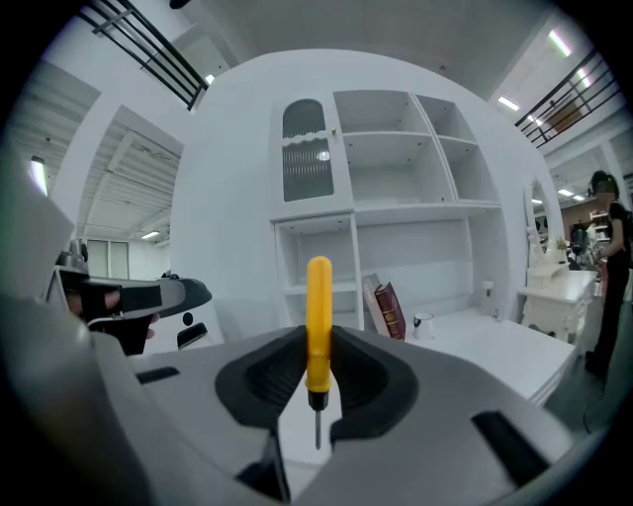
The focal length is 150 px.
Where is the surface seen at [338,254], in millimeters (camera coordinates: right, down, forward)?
(95, 11, 734)

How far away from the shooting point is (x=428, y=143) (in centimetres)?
48.0

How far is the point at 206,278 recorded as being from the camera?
0.87m

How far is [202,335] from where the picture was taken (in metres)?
0.51

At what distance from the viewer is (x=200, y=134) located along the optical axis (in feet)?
3.13

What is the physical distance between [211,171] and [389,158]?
120.3cm

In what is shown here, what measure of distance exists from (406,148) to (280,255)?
740 millimetres

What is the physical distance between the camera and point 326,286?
0.11m

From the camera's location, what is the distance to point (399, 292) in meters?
0.69

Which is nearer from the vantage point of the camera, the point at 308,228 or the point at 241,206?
the point at 308,228

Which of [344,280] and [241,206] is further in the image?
[241,206]

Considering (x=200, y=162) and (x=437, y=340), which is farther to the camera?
(x=200, y=162)

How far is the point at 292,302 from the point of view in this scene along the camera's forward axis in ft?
1.95

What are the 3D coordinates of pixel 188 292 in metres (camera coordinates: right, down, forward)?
(-0.569, 0.173, 0.512)

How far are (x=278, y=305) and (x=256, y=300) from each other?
367mm

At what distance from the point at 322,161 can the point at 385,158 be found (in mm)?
377

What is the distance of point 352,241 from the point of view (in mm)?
500

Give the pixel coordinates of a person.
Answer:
(611,267)
